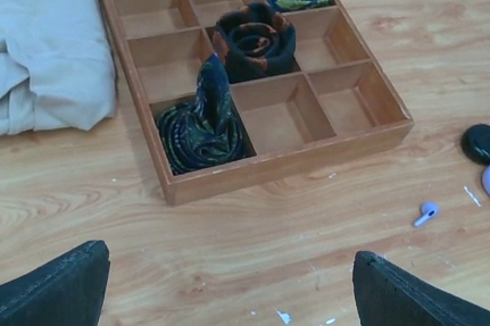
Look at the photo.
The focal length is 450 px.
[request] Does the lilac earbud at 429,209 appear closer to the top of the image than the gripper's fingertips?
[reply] Yes.
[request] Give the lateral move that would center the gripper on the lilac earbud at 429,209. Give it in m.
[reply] Approximately 0.199 m to the right.
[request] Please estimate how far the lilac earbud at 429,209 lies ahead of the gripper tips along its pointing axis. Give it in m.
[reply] Looks like 0.206 m.
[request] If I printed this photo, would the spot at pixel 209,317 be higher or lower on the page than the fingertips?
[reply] The spot at pixel 209,317 is lower in the photo.
